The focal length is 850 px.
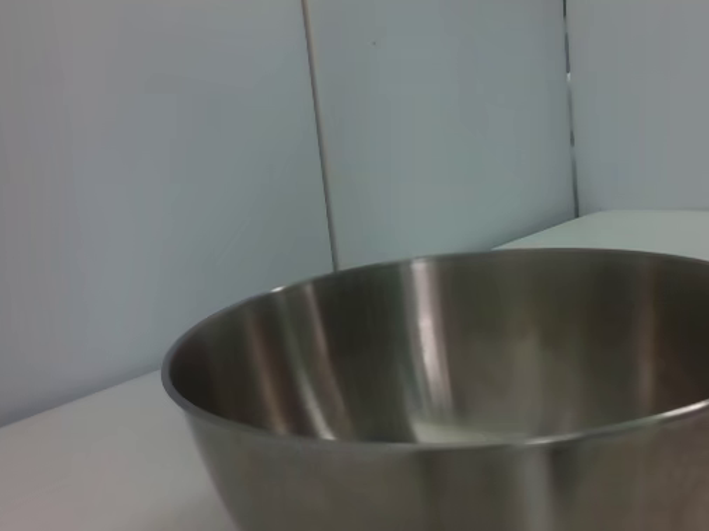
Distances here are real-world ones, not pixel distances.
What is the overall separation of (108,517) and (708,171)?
0.683 meters

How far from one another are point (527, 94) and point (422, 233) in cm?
20.8

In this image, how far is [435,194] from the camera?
2.594 ft

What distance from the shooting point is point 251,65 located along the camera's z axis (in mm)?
627

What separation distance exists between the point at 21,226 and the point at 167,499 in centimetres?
21.6

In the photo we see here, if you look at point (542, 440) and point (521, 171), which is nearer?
point (542, 440)

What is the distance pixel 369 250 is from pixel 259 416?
399 millimetres

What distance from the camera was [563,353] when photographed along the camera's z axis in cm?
37.8

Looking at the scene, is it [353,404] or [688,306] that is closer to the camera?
[688,306]

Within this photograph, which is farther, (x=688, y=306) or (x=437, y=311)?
(x=437, y=311)

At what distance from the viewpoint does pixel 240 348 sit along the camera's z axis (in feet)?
1.137

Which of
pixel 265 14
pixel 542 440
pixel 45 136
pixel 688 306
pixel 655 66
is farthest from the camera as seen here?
pixel 655 66

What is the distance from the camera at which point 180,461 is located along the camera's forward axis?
43.4 cm

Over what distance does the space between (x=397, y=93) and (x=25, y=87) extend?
1.087 ft

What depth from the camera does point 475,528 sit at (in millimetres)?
215

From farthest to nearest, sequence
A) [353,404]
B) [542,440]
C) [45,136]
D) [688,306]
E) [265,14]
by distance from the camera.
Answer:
[265,14] → [45,136] → [353,404] → [688,306] → [542,440]

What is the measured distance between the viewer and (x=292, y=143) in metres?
0.662

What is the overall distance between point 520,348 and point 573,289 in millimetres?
36

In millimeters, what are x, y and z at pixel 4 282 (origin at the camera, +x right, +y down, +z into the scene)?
(-212, 10, 516)

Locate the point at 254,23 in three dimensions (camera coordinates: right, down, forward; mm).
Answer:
(-74, -179, 626)

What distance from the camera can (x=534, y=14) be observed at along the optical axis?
87.3cm

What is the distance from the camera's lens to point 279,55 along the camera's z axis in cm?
64.6

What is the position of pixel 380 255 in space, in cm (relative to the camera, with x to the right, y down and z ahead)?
(2.3, -0.9, 74.6)
